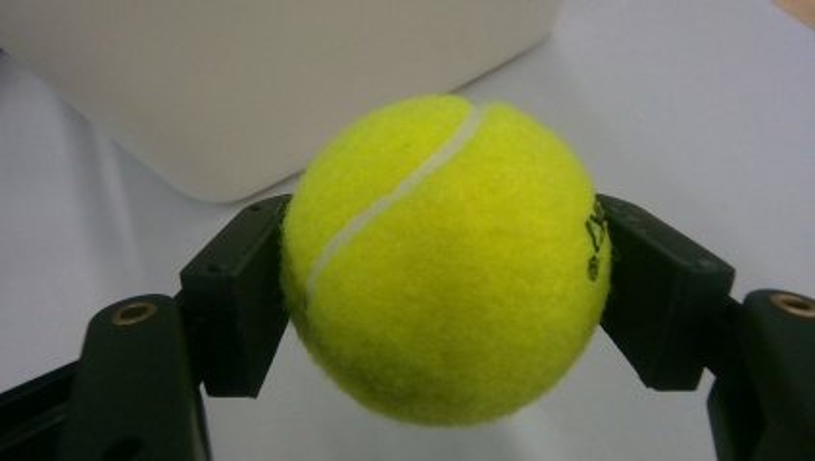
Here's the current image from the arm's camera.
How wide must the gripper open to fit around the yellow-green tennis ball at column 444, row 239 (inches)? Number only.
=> 2.5
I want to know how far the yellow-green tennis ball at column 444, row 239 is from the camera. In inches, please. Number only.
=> 2.7
